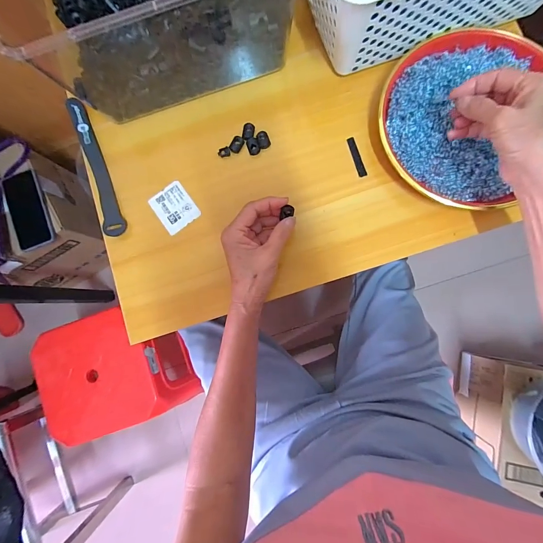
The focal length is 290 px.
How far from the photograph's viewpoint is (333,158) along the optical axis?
381 mm

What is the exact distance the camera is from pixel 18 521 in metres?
0.548

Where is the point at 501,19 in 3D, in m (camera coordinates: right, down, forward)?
(0.287, -0.314, 0.367)

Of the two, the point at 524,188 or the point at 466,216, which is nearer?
the point at 524,188

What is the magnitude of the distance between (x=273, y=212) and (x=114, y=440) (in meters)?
0.940

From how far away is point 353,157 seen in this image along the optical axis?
1.246 feet

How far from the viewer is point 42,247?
64.5 cm

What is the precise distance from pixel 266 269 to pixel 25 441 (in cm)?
107.9

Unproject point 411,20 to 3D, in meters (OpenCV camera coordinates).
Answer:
(0.153, -0.275, 0.322)

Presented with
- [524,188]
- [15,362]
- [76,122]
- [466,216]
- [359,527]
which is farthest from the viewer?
[15,362]

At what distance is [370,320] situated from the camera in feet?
1.810

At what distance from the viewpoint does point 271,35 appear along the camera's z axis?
32.8cm

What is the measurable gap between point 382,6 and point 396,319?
43.1 cm

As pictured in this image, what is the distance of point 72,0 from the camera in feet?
1.175

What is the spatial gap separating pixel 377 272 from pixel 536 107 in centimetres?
36.0

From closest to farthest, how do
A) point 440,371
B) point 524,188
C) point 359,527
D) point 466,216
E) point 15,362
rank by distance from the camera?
point 359,527, point 524,188, point 466,216, point 440,371, point 15,362

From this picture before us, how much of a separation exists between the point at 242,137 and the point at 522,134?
0.962 ft

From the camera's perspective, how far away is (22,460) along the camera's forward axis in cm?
89.3

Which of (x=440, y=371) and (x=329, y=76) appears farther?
(x=440, y=371)

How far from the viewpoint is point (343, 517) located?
0.239 metres

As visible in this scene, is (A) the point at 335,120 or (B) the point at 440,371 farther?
(B) the point at 440,371

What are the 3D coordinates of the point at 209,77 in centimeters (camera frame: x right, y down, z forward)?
(-7.6, -23.9, 36.3)

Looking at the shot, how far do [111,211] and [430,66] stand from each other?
0.436 meters
